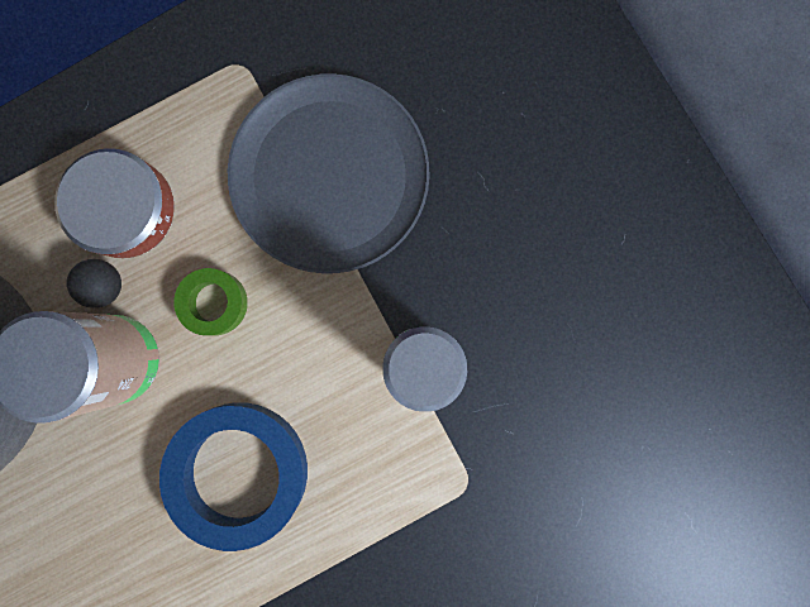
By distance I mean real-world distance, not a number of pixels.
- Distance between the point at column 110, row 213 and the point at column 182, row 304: 3.5 in
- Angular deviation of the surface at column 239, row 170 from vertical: 61°
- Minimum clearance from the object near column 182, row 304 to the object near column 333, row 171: 1.3 in
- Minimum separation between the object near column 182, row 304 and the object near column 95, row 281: 1.8 in
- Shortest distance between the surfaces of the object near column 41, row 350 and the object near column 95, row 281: 0.2 in
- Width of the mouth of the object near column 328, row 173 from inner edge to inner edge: 6.4 in
